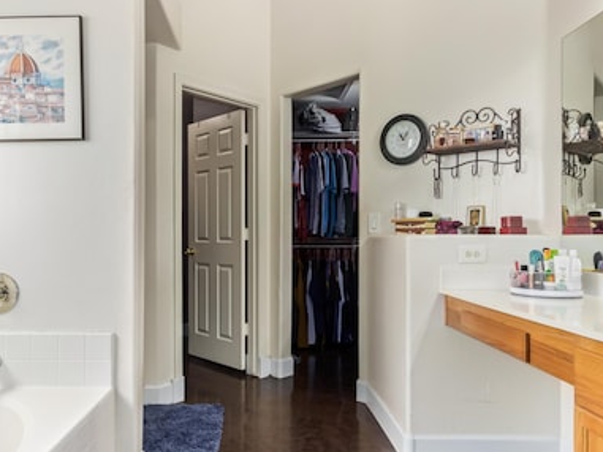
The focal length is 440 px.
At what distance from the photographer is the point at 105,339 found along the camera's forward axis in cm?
165

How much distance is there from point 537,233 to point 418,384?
969 millimetres

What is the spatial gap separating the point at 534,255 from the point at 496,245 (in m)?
0.23

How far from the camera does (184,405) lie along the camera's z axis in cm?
266

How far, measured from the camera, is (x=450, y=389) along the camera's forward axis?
2.13 m

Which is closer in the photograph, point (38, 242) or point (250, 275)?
point (38, 242)

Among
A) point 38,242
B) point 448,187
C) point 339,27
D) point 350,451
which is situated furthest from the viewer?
point 339,27

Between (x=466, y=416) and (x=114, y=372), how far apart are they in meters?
1.62

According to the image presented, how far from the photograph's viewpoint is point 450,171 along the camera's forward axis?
2.57 m

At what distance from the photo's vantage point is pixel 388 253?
2456 mm

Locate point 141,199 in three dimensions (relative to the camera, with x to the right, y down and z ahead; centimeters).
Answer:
(-69, -11, 181)

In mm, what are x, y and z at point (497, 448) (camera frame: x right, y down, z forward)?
(904, 1048, 2134)

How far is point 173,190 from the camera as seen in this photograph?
285 centimetres

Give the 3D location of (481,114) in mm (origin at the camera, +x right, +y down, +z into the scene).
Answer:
(939, -586, 2502)

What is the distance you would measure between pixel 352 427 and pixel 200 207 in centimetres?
213

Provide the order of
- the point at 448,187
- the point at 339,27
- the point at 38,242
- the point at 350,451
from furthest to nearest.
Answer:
the point at 339,27 → the point at 448,187 → the point at 350,451 → the point at 38,242

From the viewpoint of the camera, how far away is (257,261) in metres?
3.26

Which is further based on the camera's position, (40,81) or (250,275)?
(250,275)

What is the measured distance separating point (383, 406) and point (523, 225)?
3.93 ft

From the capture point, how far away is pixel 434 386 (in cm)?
212

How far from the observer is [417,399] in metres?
2.11

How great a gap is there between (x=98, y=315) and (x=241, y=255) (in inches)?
65.1
